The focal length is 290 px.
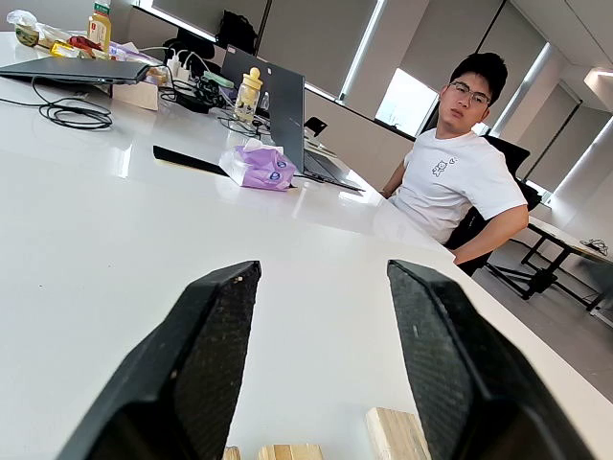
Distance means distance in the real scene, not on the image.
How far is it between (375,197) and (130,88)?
72.5 cm

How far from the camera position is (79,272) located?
240 mm

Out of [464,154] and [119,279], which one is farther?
[464,154]

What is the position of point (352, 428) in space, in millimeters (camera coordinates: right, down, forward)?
(28, 140, 227)

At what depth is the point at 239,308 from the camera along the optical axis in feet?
0.27

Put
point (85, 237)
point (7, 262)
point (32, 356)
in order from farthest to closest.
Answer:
point (85, 237), point (7, 262), point (32, 356)

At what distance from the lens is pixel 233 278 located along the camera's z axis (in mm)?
81

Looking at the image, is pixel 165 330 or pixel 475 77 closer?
pixel 165 330

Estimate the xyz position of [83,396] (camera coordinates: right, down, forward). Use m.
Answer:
(-0.137, 0.086, 0.170)

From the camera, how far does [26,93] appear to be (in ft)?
1.64

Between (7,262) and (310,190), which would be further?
(310,190)

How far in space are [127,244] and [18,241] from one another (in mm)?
78

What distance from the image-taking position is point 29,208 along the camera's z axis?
27.6 cm

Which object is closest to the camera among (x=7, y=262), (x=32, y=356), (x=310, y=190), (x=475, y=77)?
(x=32, y=356)

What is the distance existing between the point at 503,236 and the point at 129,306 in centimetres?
107.0

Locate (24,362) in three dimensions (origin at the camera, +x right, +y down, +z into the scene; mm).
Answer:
(-173, 67, 170)

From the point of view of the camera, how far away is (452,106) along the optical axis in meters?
1.03

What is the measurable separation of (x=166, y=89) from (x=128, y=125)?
0.50m

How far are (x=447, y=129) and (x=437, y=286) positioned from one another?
3.985 ft

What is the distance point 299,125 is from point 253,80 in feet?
1.48

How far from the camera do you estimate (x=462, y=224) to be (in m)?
1.23

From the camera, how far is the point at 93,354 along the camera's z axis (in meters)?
0.19

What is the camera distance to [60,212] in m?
0.29
